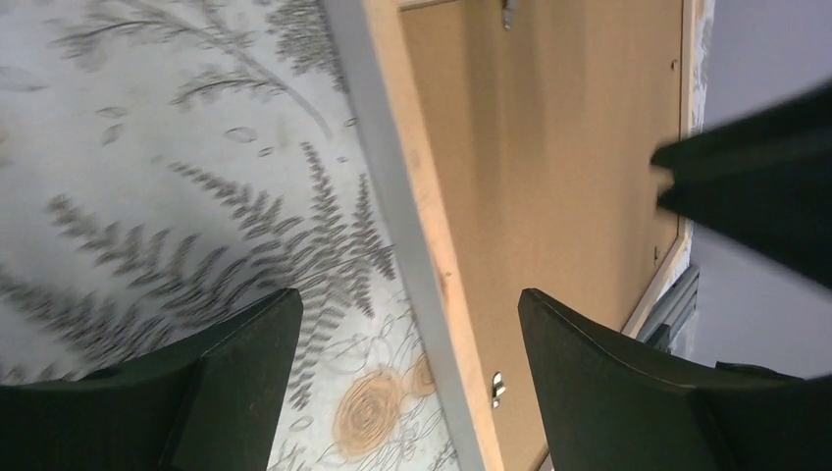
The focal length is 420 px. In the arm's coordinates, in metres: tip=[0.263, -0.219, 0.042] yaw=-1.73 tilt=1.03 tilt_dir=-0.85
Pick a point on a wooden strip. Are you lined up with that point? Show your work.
Wooden strip: at (365, 22)
Going straight down, the gripper lands at: (353, 277)
Offset right in the image ~ -0.003 m
Offset up in the image ~ 0.094 m
Image right, in the arm's axes = (cos(yaw), sin(yaw)) = (cos(-1.73), sin(-1.73)) = (-0.159, -0.987)
Image up, in the arm's axes = (-sin(yaw), cos(yaw)) = (0.987, -0.159)
Move = offset right * image right + offset up * image up = -0.003 * (-0.159, -0.987) + 0.094 * (0.987, -0.159) = (0.093, -0.012) m
Goal = tip + move = (0.263, -0.219) + (0.093, -0.012) = (0.356, -0.231) m
Distance to move = sqrt(0.093**2 + (-0.012)**2) = 0.094 m
Lined up (within 0.02 m)? 0.094 >= 0.02, so no
